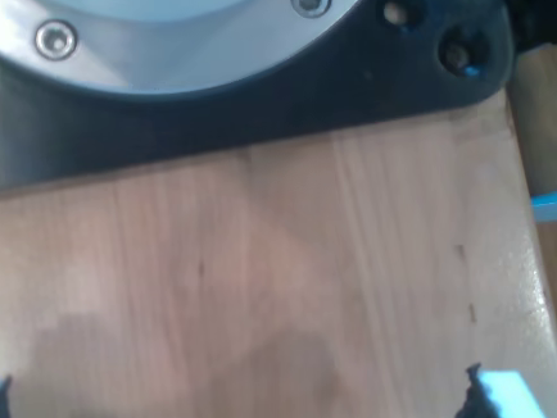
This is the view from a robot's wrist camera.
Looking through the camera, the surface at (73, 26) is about one hundred forty-nine millimetres away.
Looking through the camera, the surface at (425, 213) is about one hundred eighty-five millimetres away.
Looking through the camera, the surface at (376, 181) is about one hundred eighty-four millimetres away.
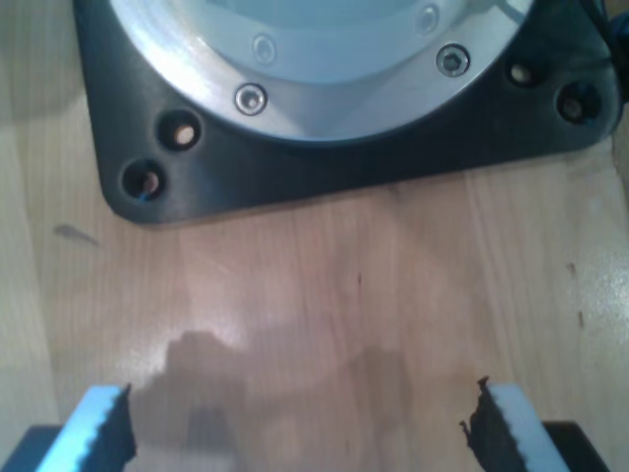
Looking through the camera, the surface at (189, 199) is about one hundred seventy-one millimetres away.
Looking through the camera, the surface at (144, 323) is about one hundred seventy-four millimetres away.
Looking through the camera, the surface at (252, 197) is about one hundred seventy-one millimetres away.
